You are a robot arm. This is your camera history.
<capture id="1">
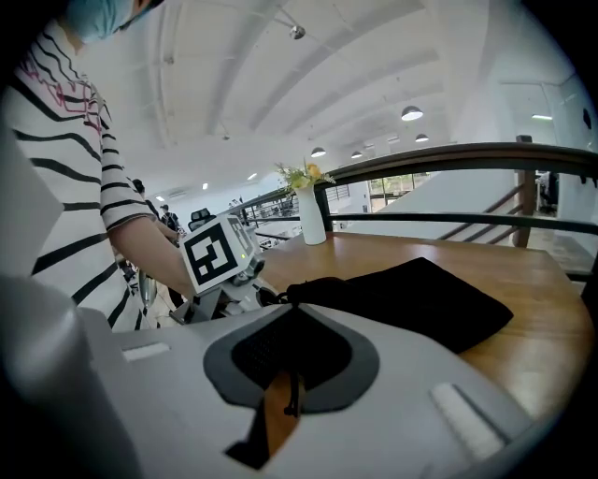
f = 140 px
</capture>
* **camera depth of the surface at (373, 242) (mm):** 460
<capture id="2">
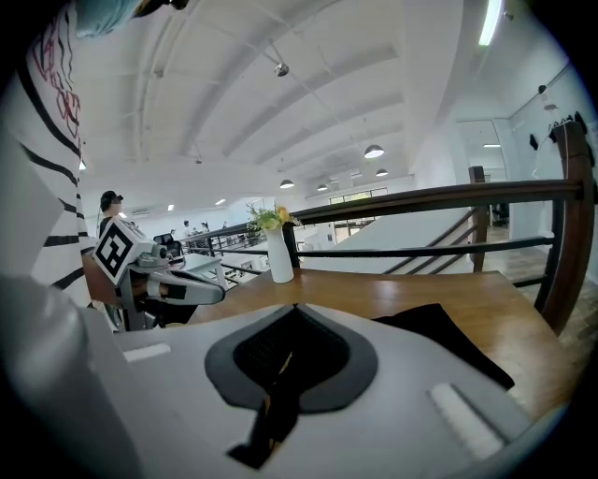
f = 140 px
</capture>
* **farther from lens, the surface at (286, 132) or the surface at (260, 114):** surface at (286, 132)
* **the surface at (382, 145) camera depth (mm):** 3639
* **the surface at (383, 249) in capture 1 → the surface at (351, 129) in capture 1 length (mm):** 5183
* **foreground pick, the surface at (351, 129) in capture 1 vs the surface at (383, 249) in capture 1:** surface at (383, 249) in capture 1
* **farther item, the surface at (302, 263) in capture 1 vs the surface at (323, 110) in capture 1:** surface at (323, 110) in capture 1
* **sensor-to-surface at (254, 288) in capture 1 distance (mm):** 186
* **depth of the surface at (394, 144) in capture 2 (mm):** 3501
